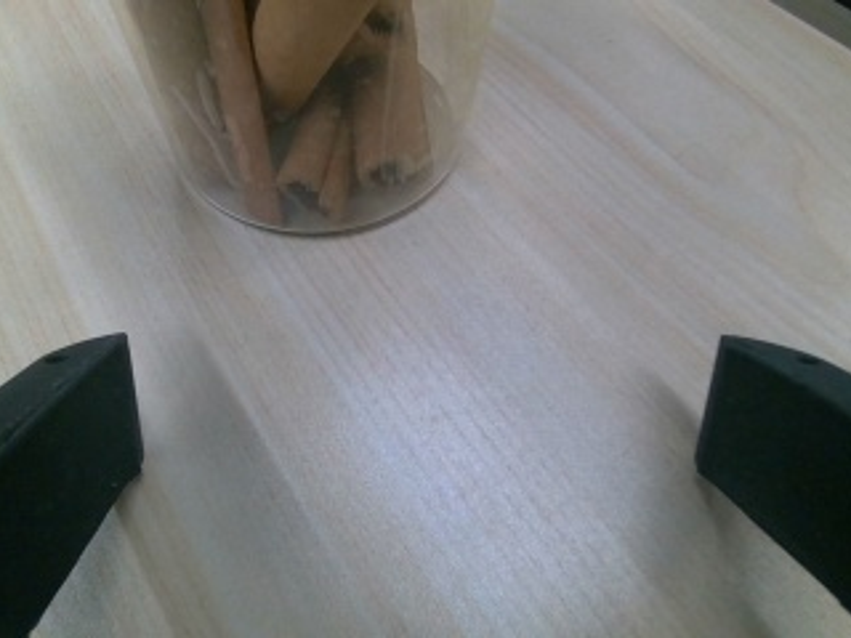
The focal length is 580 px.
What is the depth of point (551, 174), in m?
0.124
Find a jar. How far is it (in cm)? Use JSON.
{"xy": [315, 91], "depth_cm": 9.3}
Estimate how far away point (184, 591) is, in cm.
8.7
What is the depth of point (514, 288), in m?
0.111
